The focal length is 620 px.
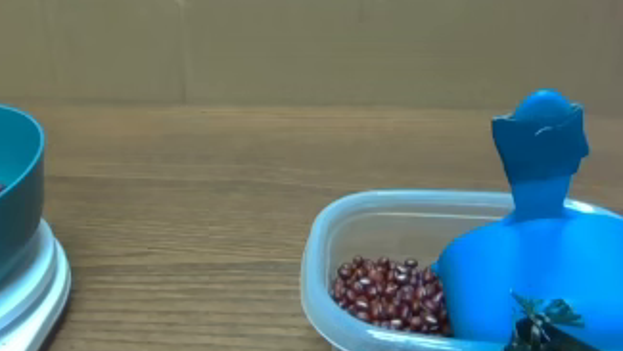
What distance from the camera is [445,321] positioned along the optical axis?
1.043ft

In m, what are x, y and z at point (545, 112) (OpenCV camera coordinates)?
(0.072, -0.021, 0.210)

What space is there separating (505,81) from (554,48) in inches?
1.96

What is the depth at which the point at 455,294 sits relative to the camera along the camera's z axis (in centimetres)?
28.9

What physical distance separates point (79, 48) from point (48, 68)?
4.5cm

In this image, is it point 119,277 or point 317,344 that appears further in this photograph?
point 119,277

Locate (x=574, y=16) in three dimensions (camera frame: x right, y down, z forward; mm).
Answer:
(227, -141, 581)

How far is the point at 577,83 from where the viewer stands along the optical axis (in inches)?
24.02

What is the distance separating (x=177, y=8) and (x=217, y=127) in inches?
4.97

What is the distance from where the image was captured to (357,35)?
0.598 m

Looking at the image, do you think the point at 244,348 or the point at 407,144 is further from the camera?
the point at 407,144

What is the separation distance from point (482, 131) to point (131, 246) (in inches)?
12.95

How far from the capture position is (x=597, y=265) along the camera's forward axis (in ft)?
0.858

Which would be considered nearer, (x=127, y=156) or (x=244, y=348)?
(x=244, y=348)

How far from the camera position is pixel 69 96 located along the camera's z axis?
64.7 cm

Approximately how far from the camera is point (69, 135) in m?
0.574

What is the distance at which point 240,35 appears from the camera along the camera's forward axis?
604 millimetres

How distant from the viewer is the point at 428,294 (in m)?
0.335

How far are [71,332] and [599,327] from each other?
0.866 ft

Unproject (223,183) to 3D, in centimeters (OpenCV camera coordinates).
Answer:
(-7.2, 0.6, 50.2)

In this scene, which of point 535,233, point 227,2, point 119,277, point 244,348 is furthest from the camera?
point 227,2

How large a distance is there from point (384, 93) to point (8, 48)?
40.1cm

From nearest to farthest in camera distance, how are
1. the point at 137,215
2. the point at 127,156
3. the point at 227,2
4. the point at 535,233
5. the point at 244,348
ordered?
the point at 535,233 → the point at 244,348 → the point at 137,215 → the point at 127,156 → the point at 227,2
